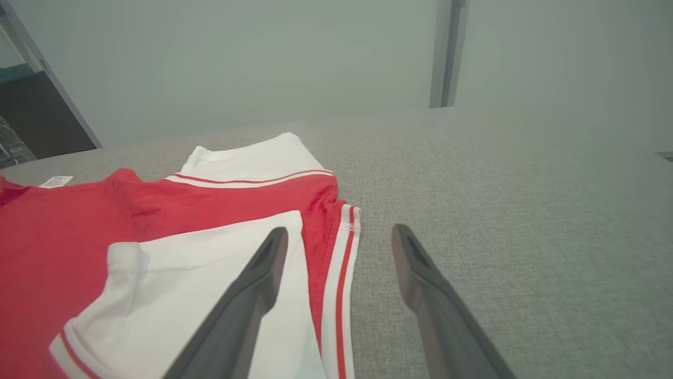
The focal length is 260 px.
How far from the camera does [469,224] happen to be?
184 millimetres

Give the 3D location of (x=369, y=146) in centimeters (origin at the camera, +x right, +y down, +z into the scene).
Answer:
(3.8, -4.8, 29.0)

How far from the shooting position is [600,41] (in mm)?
557

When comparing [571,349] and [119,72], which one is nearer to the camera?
[571,349]

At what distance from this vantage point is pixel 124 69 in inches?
24.40

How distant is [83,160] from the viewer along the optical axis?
0.403 meters

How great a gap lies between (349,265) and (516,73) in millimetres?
703

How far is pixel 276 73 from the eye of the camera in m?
0.634

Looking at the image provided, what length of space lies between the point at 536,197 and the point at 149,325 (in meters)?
0.275

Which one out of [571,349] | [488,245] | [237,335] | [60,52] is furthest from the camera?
[60,52]

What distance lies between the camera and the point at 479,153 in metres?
0.256

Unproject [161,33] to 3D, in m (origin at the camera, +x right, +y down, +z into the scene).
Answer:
(-0.395, -0.353, 0.574)

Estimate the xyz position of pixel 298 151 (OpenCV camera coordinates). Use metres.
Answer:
(-0.041, -0.041, 0.290)

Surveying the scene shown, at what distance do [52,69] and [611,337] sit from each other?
1.057 m

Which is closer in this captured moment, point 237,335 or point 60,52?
point 237,335

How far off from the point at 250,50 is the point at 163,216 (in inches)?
21.08

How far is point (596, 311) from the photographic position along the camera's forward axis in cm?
13.2

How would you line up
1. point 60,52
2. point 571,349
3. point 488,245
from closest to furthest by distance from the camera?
point 571,349, point 488,245, point 60,52

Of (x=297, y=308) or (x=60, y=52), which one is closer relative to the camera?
(x=297, y=308)

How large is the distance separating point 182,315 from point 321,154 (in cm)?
19.2

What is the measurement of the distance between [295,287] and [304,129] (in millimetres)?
242

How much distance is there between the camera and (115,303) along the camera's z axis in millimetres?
141

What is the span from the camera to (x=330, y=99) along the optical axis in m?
0.672
